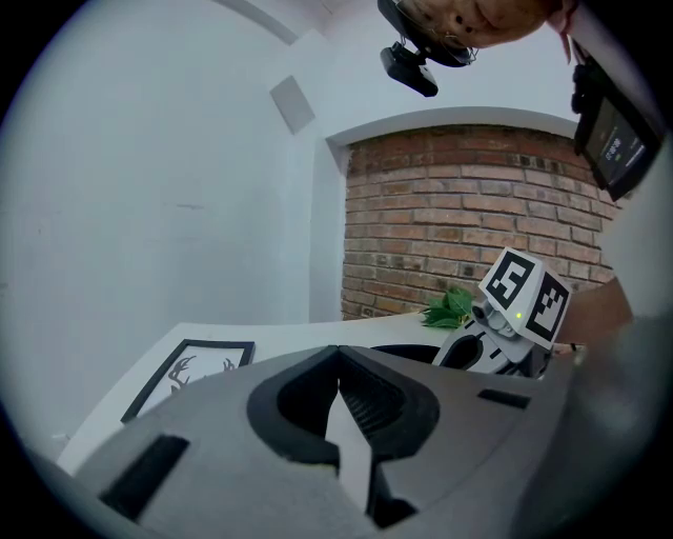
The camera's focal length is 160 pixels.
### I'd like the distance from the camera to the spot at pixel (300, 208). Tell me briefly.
23.3 inches, roughly.

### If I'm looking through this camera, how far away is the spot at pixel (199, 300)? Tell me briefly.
16.0 inches or so.

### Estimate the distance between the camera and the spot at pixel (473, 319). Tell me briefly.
Around 6.5 inches.

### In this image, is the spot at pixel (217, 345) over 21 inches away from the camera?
nope

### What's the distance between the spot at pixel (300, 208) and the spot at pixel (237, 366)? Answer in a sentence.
I get 21.7 inches.

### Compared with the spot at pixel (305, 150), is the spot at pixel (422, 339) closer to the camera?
yep

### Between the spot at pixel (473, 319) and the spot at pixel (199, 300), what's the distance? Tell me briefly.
approx 25.9 inches

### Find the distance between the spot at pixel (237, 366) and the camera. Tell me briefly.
Maybe 8.2 inches.

